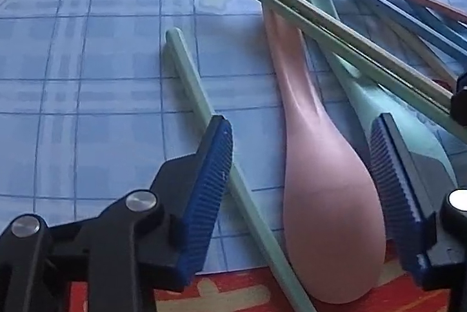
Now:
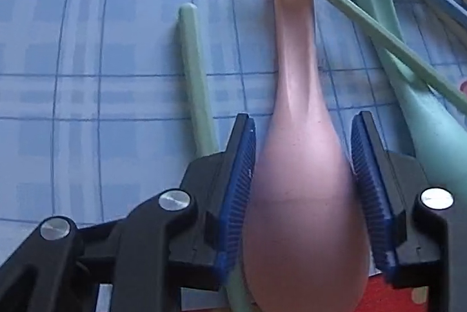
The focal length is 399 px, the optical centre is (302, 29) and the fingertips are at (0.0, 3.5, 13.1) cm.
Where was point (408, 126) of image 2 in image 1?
[360, 120]
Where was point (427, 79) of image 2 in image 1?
[378, 79]
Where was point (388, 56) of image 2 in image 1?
[336, 59]
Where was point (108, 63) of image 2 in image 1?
[88, 69]
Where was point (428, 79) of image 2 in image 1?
[379, 79]
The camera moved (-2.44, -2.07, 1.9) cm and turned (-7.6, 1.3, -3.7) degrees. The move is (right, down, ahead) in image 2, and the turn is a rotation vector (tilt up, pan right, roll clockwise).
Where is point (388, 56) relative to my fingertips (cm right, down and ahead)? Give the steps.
Match in image 1: (336, 59)
Lens distortion: small
With the camera's turn undone = (336, 59) rotated by (7.6, -1.3, 3.7) degrees = (327, 8)
Disparity in x = 327 - 388 = -61 px
Pixels from centre = 327 - 302 = 25 px
Depth = (focal length * move right - pixels from centre * move ahead) / disparity = (399 * (-2.44) - 25 * 1.9) / (-61) = (-973.56 - 47.5) / (-61) = -1021.06 / (-61) = 16.7 cm
Right of the camera = (x - centre x) * depth / focal length = (388 - 302) * 16.7 / 399 = 3.6 cm
Down from the camera = (y - centre y) * depth / focal length = (56 - 29) * 16.7 / 399 = 1.1 cm
Offset = (right, down, depth) - fingertips = (3.6, 1.1, 16.7) - (0.0, 3.5, 13.1) = (3.6, -2.4, 3.6) cm
Between the fingers? no
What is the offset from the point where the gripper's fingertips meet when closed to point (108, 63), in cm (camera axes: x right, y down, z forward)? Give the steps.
Match in image 1: (88, 69)
Lens distortion: large, but it mostly cancels out here
With the camera's turn undone = (88, 69) rotated by (7.6, -1.3, 3.7) degrees = (76, 2)
Disparity in y = 2 - 63 = -61 px
Pixels from centre = 2 - 29 = -27 px
Depth = (focal length * move down - pixels from centre * move ahead) / disparity = (399 * (-2.07) - (-27) * 1.9) / (-61) = (-825.93 - (-51.3)) / (-61) = -774.63 / (-61) = 12.7 cm
Right of the camera: about -6.8 cm
Down from the camera: about 1.2 cm
Offset = (right, down, depth) - fingertips = (-6.8, 1.2, 12.7) - (0.0, 3.5, 13.1) = (-6.8, -2.3, -0.4) cm
Between the fingers? no
